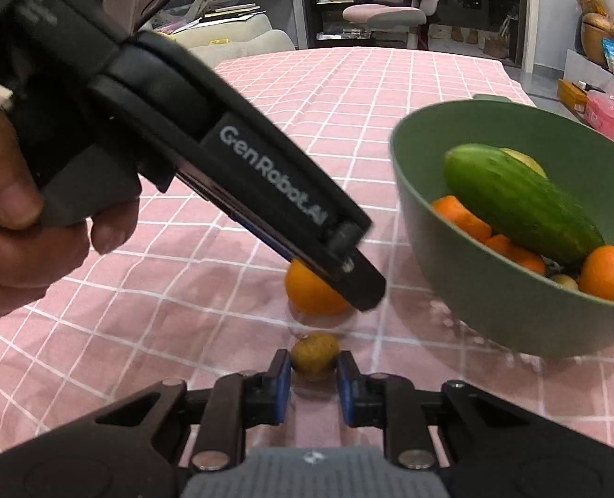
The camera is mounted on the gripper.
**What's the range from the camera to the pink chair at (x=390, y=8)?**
1549 millimeters

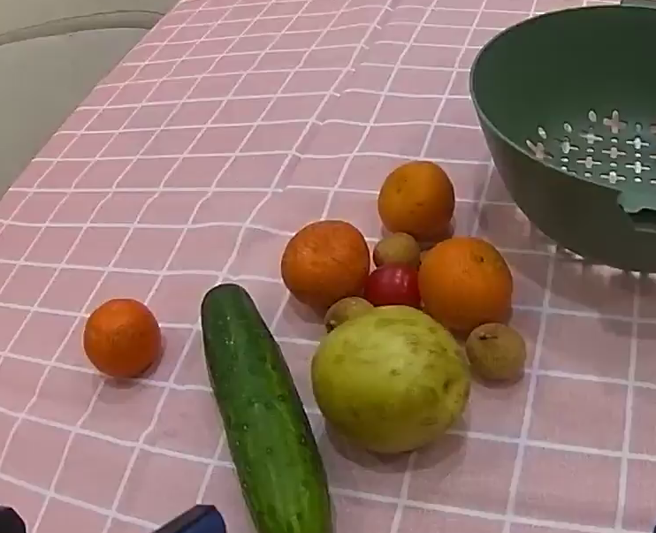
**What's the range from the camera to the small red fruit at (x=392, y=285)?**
337 millimeters

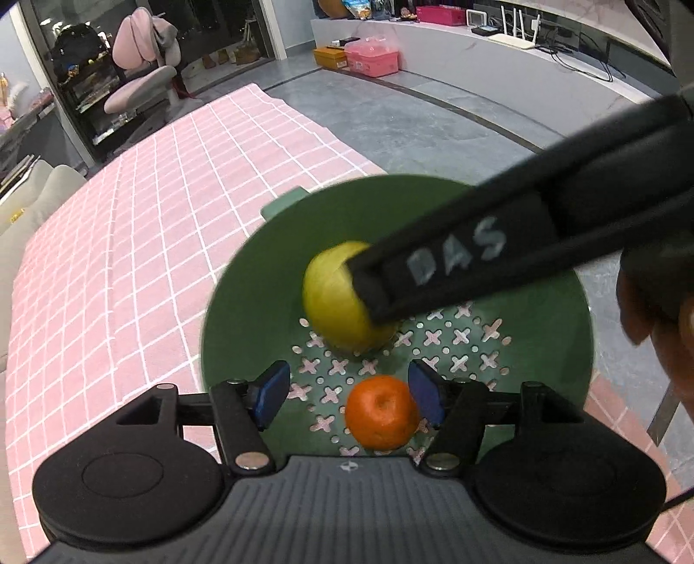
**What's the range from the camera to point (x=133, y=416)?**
73 millimeters

